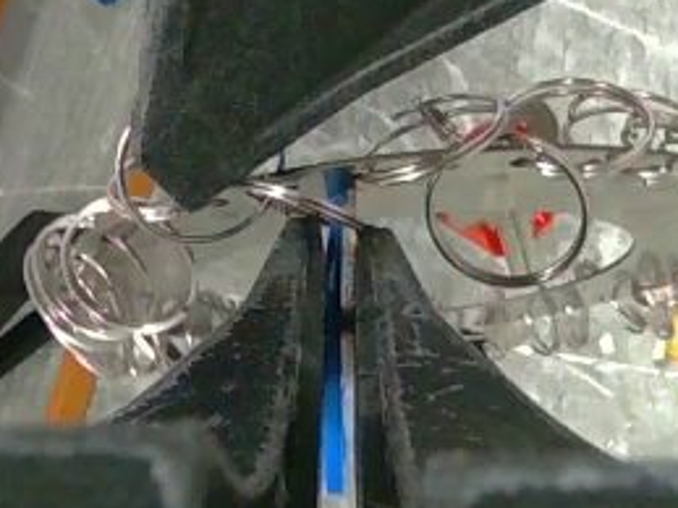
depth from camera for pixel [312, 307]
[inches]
Roughly 4.4 inches
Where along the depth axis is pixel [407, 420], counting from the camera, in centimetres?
Roughly 8.4 centimetres
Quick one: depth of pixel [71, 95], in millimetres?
Roughly 653 millimetres
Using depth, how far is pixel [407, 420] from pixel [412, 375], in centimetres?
Roughly 1.0 centimetres
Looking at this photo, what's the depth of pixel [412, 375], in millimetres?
Roughly 93 millimetres
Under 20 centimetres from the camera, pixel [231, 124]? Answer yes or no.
Yes
